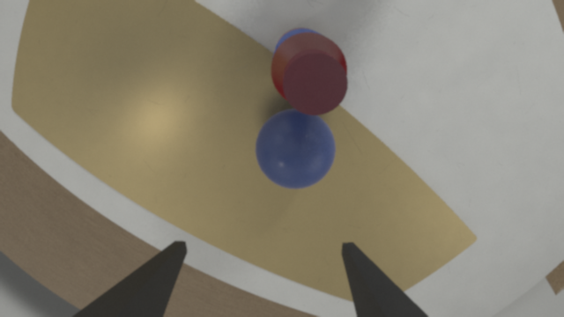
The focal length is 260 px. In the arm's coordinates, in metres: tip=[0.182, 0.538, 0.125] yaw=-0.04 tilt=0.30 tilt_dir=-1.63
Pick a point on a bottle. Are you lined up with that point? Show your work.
Bottle: at (309, 71)
Going straight down, the gripper lands at: (268, 170)
Offset right in the picture ≈ 0.023 m
Offset up in the picture ≈ 0.081 m
Picture right, in the arm's axes = (cos(yaw), sin(yaw)) = (cos(-0.04), sin(-0.04)) = (0.999, -0.040)
Picture up, in the arm's axes = (-sin(yaw), cos(yaw)) = (0.040, 0.999)
Move = offset right · picture right + offset up · picture up = 0.023 · (0.999, -0.040) + 0.081 · (0.040, 0.999) = (0.026, 0.080) m
New position = tip + move = (0.182, 0.538) + (0.026, 0.080) = (0.208, 0.618) m
Distance to move = √(0.026² + 0.080²) = 0.084 m
Lined up (within 0.02 m)? 0.084 ≥ 0.02, so no
